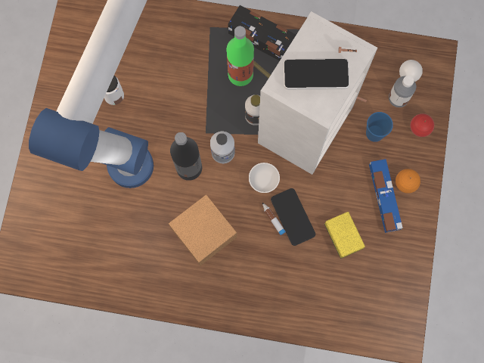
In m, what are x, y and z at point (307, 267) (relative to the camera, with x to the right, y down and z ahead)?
(0.185, 0.243, 2.140)

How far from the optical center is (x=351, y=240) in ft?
6.96

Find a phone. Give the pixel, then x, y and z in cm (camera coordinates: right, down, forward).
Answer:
(293, 216), at (14.6, 10.1, 216.6)

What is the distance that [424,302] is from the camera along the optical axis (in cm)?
211.5

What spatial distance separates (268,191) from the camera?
216.7 cm

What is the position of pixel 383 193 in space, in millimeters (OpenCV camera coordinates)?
(403, 35, 2153)

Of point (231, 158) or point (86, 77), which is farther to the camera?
point (231, 158)

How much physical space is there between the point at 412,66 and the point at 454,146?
0.95m

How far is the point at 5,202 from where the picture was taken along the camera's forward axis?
9.901ft

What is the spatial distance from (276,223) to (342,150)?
29.5 centimetres

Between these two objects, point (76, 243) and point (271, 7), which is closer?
point (76, 243)

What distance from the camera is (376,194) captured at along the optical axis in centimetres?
218.4

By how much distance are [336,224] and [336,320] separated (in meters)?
0.27

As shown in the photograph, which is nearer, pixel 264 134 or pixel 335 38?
pixel 335 38

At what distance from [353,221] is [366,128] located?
0.903ft

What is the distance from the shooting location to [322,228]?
216.6 centimetres

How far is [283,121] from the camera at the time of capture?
1.91 m

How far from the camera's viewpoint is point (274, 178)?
2192 mm
